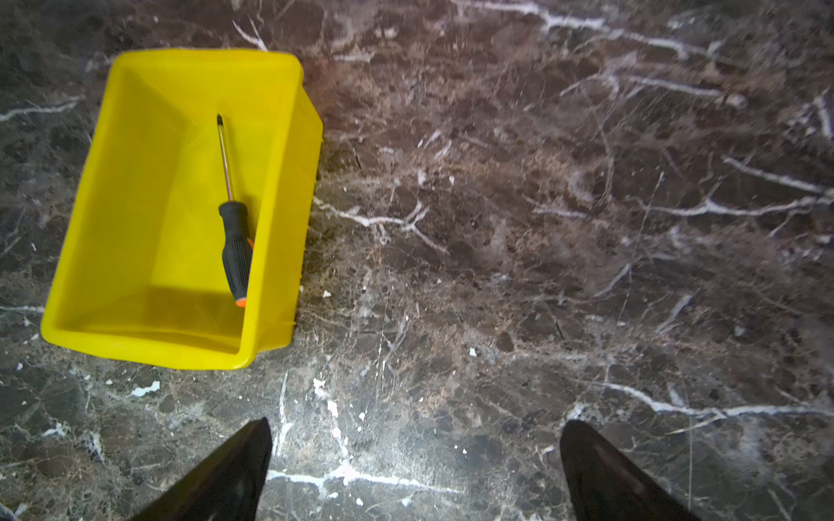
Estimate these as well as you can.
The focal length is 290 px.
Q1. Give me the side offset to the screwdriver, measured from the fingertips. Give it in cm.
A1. 17.0 centimetres to the left

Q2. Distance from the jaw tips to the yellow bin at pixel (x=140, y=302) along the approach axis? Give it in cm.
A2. Approximately 19.2 centimetres

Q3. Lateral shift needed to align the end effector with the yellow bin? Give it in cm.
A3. 27.6 centimetres to the left

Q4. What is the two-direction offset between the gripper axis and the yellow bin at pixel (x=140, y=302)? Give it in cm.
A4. 27.6 centimetres to the left and 7.6 centimetres down

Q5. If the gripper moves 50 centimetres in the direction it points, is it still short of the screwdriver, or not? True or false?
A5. False

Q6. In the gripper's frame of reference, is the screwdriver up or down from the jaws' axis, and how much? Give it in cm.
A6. 0.7 centimetres up

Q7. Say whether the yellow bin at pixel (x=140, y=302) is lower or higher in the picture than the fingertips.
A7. Higher

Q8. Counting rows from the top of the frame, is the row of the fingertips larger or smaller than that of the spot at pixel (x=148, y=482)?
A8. Smaller

